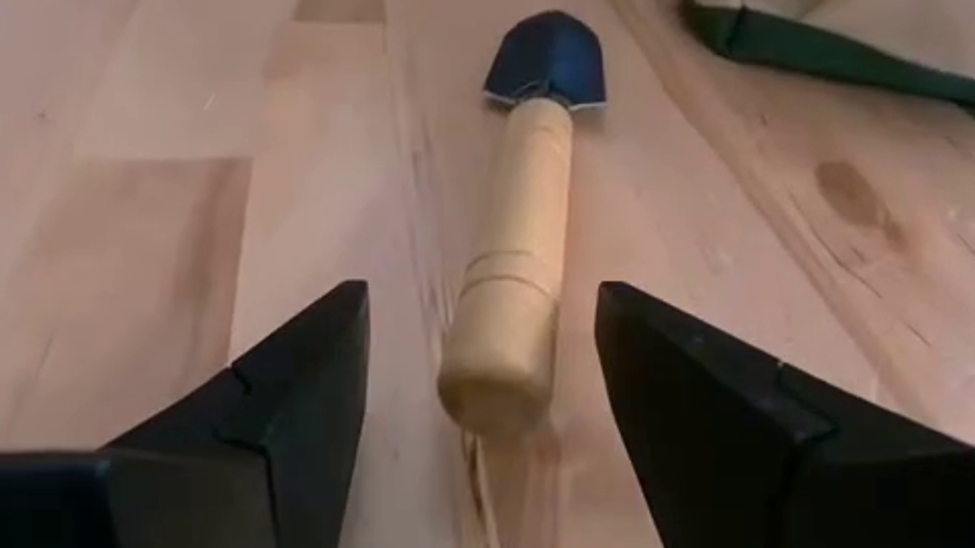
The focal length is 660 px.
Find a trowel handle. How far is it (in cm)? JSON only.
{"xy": [497, 353], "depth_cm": 10.0}
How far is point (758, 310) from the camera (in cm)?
14.8
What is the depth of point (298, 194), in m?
0.165
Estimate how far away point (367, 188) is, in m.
0.169
